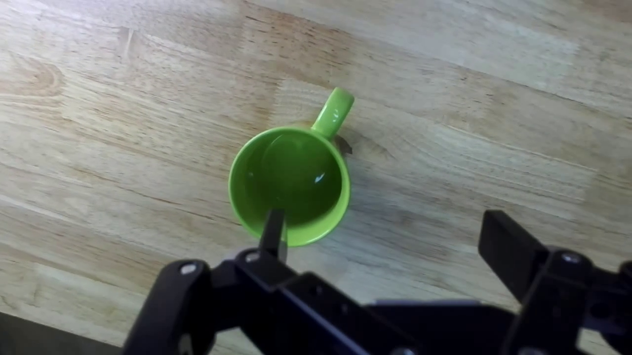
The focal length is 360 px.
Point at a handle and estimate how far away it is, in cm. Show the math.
Location: (338, 104)
Edges: (321, 135), (346, 90)
Span in pixels = √((346 - 321)² + (135 - 90)²) = 51 px
Physical span ≈ 3.8 cm
Depth = focal length · physical span / span in pixels = 360 · 3.8 / 51 = 26.8 cm
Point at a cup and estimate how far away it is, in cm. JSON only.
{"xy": [288, 176], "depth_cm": 34.6}
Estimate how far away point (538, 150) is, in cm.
33.1
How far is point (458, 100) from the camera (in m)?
0.33
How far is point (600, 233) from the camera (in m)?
0.34
